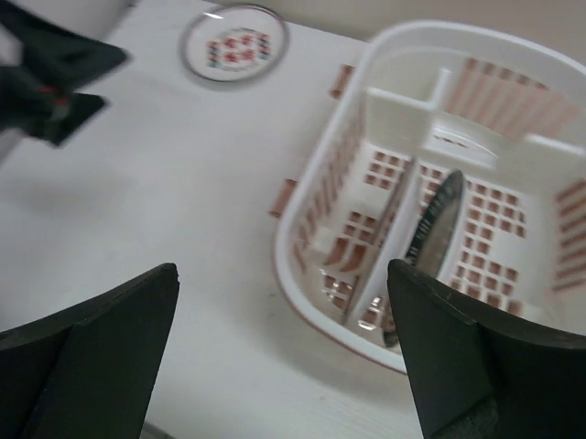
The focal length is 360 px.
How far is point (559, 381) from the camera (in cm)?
5.2
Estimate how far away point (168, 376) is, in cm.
46.1
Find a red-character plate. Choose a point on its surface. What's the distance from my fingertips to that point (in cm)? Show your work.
Where the fingertips would meet: pixel (282, 268), depth ≈ 14.9 cm
Red-character plate: pixel (233, 43), depth ≈ 67.1 cm
Forward = object depth − fingertip depth = 67.1 − 14.9 = 52.2 cm
Right of the fingertips ≈ -10.8 cm
Down from the fingertips ≈ -35.3 cm
Distance = √(forward² + right² + down²) = √(52.2² + (-10.8)² + (-35.3)²) = 63.9 cm
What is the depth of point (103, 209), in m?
0.562
